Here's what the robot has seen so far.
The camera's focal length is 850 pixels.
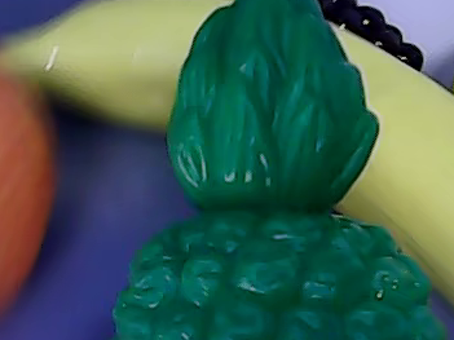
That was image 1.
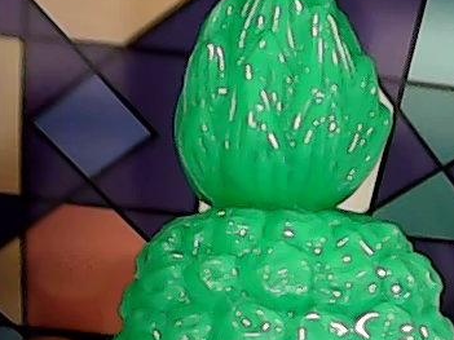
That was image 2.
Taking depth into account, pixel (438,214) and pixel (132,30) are 129 millimetres apart.
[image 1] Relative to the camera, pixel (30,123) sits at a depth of 125 millimetres.
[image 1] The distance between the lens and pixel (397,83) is 181 millimetres.
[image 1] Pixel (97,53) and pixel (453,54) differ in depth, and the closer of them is pixel (97,53).
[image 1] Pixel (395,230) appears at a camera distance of 172 millimetres.
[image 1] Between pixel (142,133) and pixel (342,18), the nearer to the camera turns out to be pixel (142,133).
